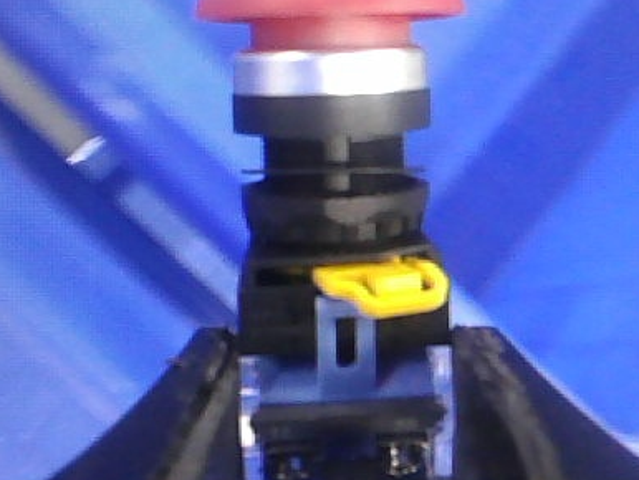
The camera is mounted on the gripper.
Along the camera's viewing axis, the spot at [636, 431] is 0.20 meters out.
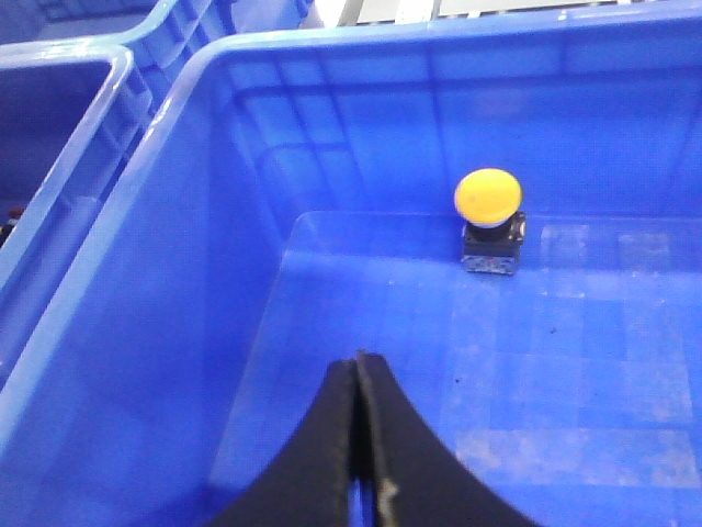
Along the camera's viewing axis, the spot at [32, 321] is 0.25 meters out.
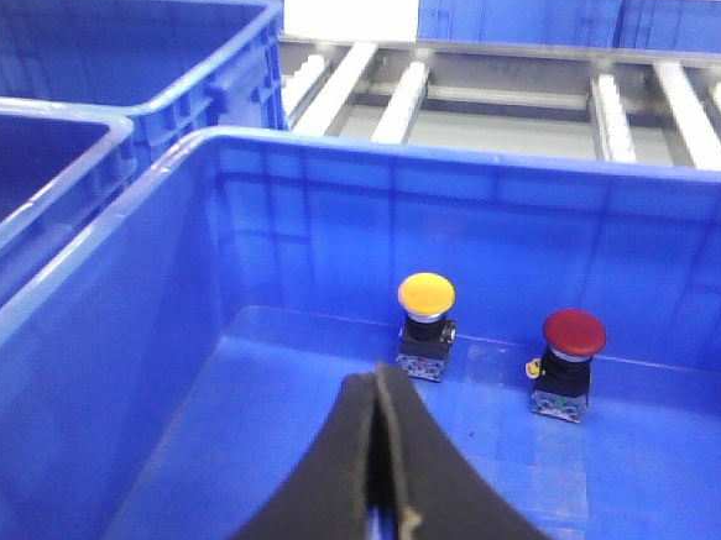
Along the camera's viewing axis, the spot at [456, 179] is 0.38 meters out.
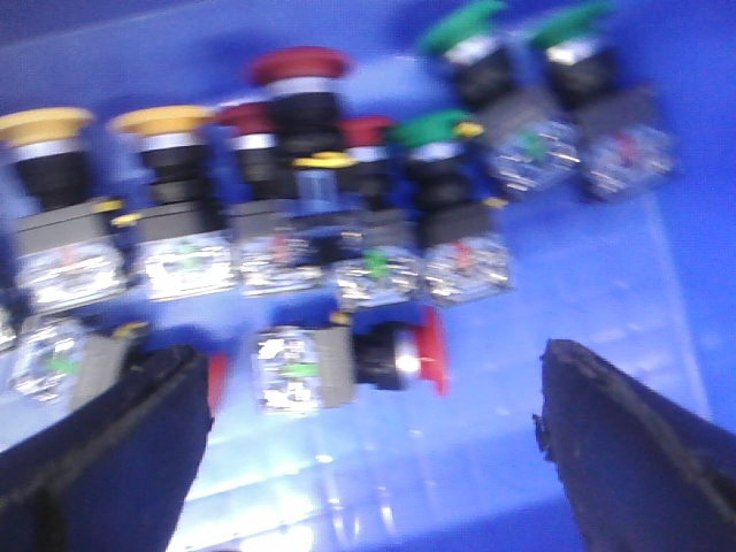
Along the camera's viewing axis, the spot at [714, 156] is 0.22 meters out.
